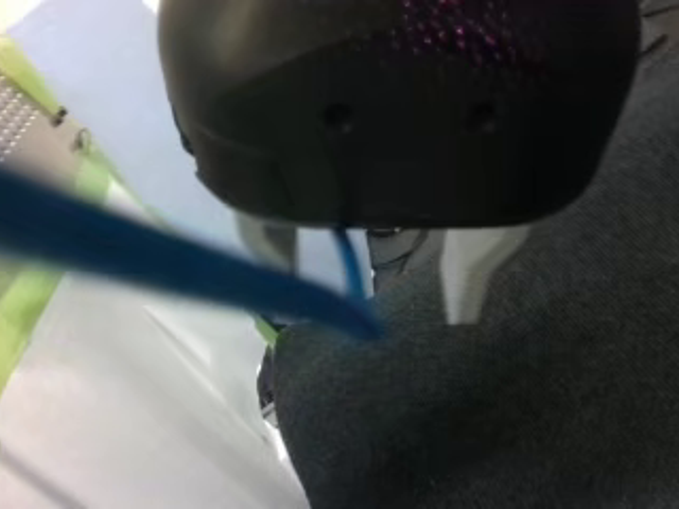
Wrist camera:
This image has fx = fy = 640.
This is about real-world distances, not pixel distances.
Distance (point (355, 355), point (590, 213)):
0.28 m
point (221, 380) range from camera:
0.61 m
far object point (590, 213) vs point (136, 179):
point (136, 179)
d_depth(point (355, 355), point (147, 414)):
0.26 m
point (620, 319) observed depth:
0.58 m
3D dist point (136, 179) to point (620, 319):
0.54 m
